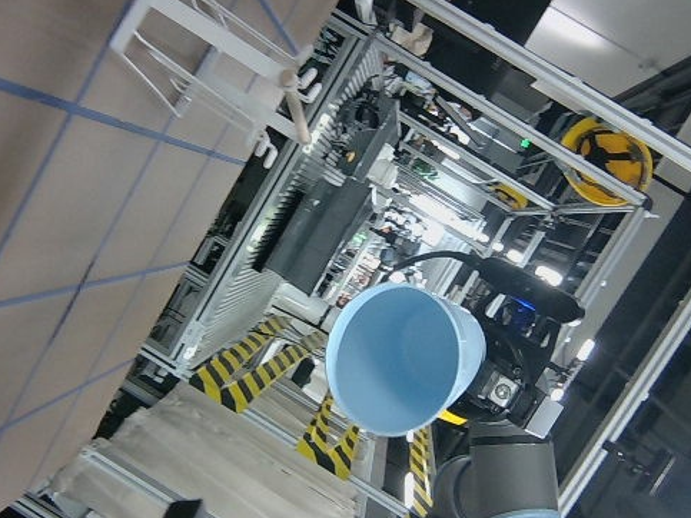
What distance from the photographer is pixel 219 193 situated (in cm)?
131.6

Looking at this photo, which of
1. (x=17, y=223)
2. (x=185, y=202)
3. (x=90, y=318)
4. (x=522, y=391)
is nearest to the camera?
(x=522, y=391)

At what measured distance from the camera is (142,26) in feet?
2.27

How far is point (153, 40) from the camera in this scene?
732 mm

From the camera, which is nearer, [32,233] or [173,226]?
[32,233]

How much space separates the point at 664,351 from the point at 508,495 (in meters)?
0.86

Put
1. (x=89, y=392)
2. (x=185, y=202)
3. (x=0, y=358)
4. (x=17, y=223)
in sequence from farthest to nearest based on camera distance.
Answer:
(x=89, y=392)
(x=185, y=202)
(x=0, y=358)
(x=17, y=223)

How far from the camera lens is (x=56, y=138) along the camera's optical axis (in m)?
0.67

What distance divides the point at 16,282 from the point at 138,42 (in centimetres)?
30.4

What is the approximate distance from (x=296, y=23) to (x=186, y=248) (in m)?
0.48

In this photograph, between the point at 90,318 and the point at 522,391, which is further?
the point at 90,318

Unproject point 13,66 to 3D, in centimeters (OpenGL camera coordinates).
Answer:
(-27.0, 15.7, -54.7)

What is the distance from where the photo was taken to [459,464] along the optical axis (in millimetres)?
620

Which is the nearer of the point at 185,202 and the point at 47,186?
the point at 47,186

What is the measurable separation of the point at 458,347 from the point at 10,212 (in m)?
0.48

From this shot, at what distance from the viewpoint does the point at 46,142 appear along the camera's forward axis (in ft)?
2.14

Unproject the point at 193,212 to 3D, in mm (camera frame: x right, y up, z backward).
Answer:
(-280, 86, -1234)

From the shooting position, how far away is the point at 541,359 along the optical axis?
52.4 cm

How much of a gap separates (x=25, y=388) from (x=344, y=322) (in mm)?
710

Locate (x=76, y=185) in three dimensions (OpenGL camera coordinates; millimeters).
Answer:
(-304, 83, -757)

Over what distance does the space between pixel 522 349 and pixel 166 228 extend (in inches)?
30.48

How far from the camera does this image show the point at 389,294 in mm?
456

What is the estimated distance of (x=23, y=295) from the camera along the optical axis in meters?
0.79
